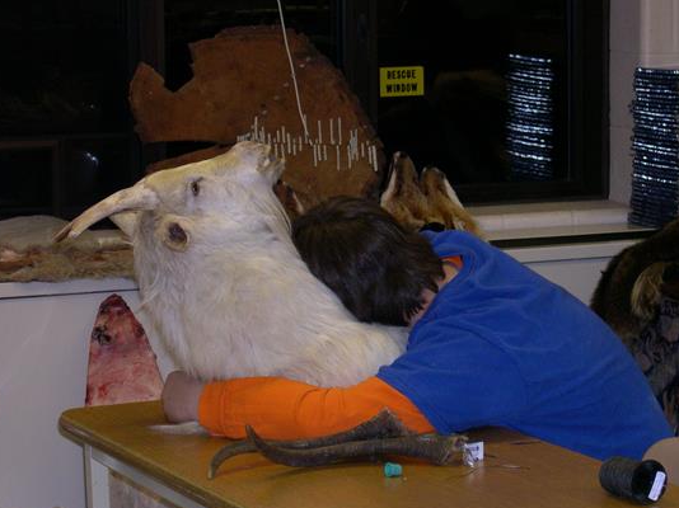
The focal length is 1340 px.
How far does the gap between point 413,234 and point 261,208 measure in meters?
0.27

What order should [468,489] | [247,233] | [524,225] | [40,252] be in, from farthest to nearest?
[524,225] → [40,252] → [247,233] → [468,489]

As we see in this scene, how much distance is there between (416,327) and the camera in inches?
87.7

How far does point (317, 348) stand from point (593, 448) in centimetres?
51

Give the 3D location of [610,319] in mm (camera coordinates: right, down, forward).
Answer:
(732, 177, 3598)

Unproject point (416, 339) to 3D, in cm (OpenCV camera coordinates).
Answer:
(13, 14, 220)

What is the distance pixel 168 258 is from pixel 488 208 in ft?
6.81

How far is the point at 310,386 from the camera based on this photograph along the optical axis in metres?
2.14

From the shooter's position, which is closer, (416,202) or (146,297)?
(146,297)

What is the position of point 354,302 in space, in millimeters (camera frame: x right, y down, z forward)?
(24, 82, 2237)

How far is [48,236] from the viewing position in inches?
136

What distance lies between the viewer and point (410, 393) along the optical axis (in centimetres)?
206

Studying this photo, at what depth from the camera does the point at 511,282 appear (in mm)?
2234

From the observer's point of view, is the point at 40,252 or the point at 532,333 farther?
the point at 40,252

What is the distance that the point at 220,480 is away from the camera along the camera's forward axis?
2.02 metres

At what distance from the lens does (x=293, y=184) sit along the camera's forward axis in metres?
3.66

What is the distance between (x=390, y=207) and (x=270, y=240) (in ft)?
4.34

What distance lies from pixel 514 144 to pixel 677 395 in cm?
114

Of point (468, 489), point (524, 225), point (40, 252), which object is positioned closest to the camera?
point (468, 489)

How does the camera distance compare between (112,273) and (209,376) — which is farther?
(112,273)

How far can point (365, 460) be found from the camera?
6.74ft

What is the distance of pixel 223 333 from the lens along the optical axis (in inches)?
86.8

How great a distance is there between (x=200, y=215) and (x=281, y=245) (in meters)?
0.15
